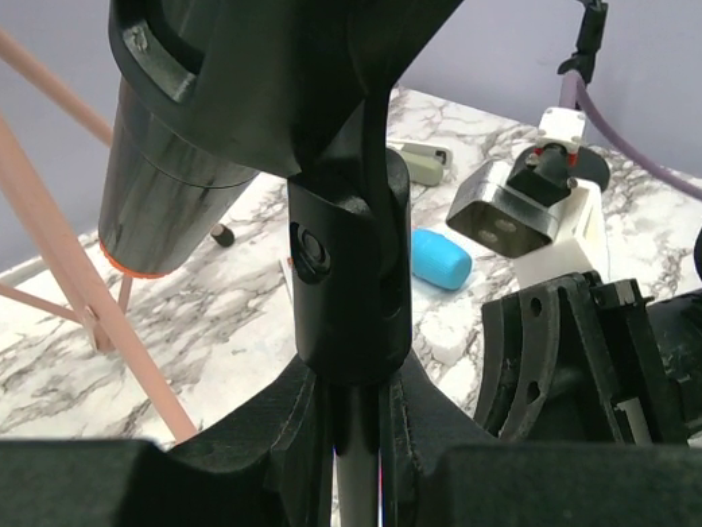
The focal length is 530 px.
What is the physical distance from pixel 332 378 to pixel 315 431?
15 mm

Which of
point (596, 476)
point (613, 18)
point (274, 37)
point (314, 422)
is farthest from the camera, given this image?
point (613, 18)

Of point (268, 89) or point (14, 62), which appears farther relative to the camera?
point (14, 62)

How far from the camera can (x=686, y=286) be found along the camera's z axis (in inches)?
18.74

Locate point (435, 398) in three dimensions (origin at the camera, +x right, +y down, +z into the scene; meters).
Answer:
(0.016, 0.025, 0.095)

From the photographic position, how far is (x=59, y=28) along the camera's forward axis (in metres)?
0.520

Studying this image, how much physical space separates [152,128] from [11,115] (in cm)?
52.5

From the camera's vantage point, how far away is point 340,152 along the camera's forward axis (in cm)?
8.7

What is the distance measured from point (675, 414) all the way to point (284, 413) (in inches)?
6.46

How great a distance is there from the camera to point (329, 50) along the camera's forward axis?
0.234 ft

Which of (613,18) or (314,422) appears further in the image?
(613,18)

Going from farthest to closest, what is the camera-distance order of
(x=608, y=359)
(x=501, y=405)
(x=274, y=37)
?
(x=501, y=405), (x=608, y=359), (x=274, y=37)

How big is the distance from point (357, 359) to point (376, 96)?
4.9 cm

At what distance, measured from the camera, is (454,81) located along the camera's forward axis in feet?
2.753

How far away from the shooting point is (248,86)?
0.076 meters

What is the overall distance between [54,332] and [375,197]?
494mm

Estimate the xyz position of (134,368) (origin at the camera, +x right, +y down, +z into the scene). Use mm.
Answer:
(-127, 62, 314)

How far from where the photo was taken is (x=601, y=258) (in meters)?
0.220

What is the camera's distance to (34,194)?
28.5 cm

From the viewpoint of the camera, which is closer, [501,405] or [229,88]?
[229,88]

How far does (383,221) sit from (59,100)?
13.77 inches

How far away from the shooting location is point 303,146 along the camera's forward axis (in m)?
0.085

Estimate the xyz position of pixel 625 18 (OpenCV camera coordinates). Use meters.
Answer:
(0.328, -0.293, 0.617)
